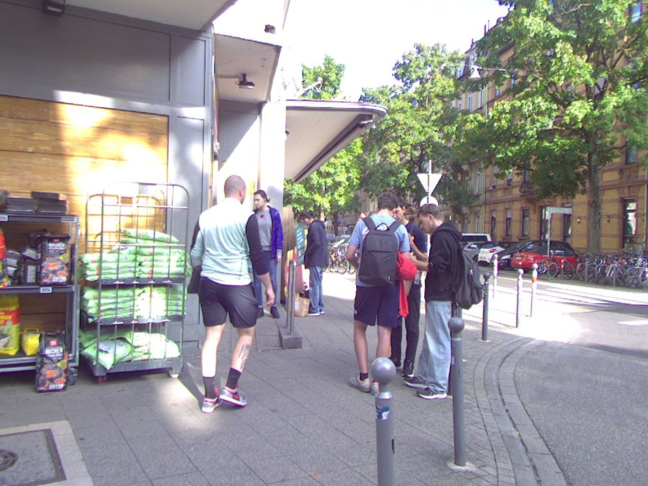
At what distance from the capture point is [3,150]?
4.83 metres

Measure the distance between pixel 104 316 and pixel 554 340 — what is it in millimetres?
6486

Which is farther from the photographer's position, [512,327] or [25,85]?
[512,327]

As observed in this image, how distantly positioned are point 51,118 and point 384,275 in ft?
11.2

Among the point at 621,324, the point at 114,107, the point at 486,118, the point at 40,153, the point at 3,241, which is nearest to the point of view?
the point at 3,241

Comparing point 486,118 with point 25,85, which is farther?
point 486,118

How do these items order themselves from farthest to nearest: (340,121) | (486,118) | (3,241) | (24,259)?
(486,118), (340,121), (24,259), (3,241)

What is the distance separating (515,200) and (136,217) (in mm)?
41693

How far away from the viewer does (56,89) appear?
505cm

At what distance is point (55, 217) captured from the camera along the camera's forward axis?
4.54 metres

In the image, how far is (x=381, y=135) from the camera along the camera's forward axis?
46.2 meters

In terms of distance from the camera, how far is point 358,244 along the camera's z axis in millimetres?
5099

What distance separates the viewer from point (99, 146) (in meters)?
5.30

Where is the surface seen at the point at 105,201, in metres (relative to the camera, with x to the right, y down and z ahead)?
(-1.84, -0.34, 4.52)

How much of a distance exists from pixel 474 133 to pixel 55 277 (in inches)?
910

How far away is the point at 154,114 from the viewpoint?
5.60 meters

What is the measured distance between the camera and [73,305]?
4.78 m

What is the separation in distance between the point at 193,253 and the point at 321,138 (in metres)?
9.30

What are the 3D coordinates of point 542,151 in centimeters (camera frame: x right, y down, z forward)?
(941, -383, 2549)

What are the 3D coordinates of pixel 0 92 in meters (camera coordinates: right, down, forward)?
(-2.95, -1.32, 4.79)

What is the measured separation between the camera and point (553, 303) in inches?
514

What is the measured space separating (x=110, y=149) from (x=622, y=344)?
23.7 ft

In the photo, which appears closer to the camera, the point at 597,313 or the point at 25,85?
the point at 25,85
